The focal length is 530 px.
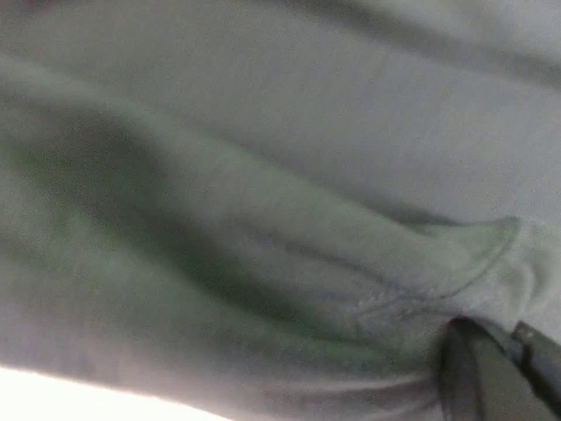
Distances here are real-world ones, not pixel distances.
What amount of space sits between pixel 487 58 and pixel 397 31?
38 mm

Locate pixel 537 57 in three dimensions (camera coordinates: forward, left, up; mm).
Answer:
(210, -102, 61)

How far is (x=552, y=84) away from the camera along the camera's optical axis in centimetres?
21.3

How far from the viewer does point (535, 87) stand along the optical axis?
0.698 feet

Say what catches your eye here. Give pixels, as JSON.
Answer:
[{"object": "shirt", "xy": [258, 175]}]

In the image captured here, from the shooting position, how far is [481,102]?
0.697 ft

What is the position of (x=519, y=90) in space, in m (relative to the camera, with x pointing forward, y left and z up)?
(0.213, -0.096, 0.048)

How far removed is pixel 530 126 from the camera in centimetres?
21.5

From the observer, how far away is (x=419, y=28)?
20.2cm

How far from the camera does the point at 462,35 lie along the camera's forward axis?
0.205 meters

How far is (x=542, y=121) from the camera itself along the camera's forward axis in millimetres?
215

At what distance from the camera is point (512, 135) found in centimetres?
21.5
